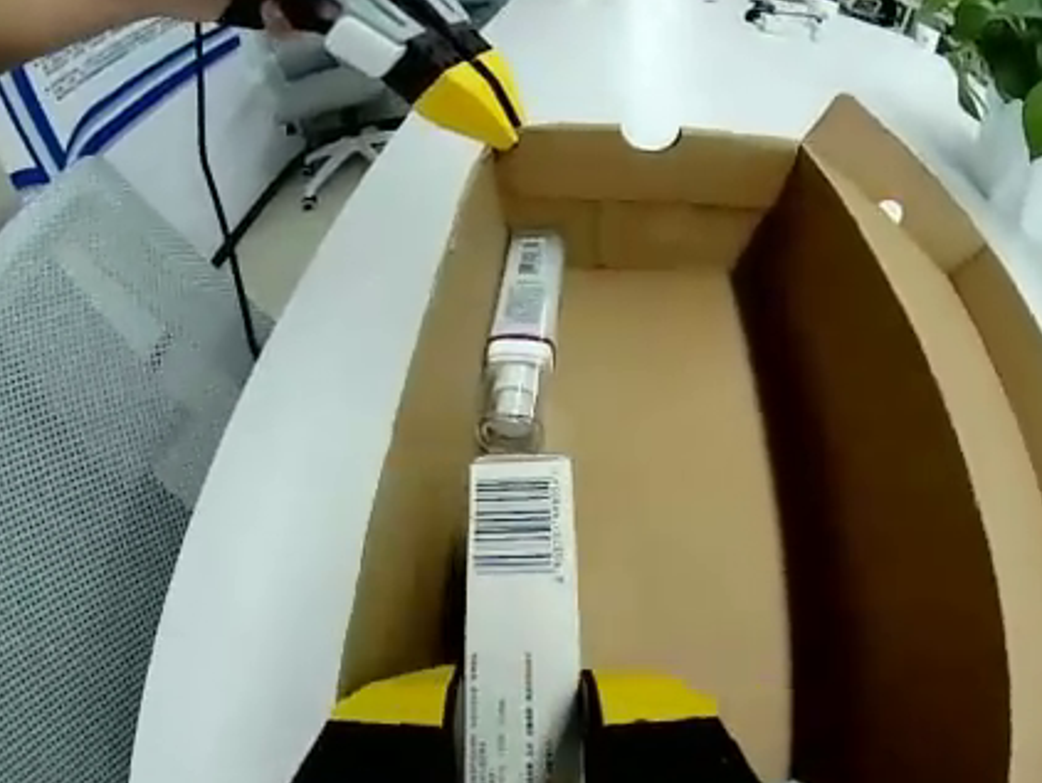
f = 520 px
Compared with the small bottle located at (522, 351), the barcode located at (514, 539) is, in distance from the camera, closer.
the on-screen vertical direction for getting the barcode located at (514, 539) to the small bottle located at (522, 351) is up
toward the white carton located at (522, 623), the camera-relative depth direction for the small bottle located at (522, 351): closer
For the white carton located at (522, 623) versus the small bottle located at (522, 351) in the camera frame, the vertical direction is down.
